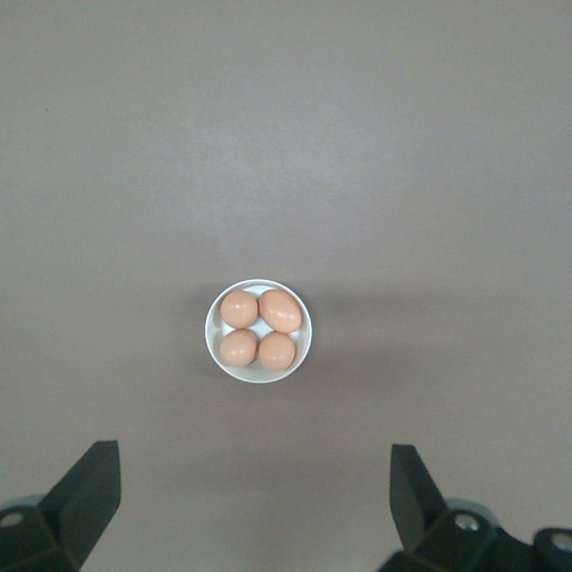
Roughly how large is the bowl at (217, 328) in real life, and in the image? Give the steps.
True size ≈ 12.1 cm
Edges: (205, 331), (311, 331)
Size in the image = 311 − 205 = 106 px
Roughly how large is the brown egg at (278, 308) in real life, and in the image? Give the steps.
True size ≈ 5.4 cm
Edges: (266, 290), (293, 329)
Size in the image = √((293 − 266)² + (329 − 290)²) = 47 px
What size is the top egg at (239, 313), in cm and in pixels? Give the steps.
True size ≈ 4.1 cm
Edges: (239, 291), (239, 328)
Size in the image = 328 − 291 = 37 px
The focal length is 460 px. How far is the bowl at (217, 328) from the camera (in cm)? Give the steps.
Distance = focal length × true size / size in the image = 460 × 12.1 / 106 = 52.5 cm
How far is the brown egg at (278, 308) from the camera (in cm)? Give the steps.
Distance = focal length × true size / size in the image = 460 × 5.4 / 47 = 52.9 cm
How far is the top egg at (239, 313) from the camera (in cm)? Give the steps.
Distance = focal length × true size / size in the image = 460 × 4.1 / 37 = 51.0 cm
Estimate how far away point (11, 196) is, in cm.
54.1
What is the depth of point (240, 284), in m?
0.528
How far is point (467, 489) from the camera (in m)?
0.594
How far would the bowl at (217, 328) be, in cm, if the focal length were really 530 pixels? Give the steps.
Distance = focal length × true size / size in the image = 530 × 12.1 / 106 = 60.5 cm
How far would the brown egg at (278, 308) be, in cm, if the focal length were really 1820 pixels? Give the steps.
Distance = focal length × true size / size in the image = 1820 × 5.4 / 47 = 209.1 cm
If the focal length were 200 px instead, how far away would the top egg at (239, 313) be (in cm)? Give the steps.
Distance = focal length × true size / size in the image = 200 × 4.1 / 37 = 22.2 cm
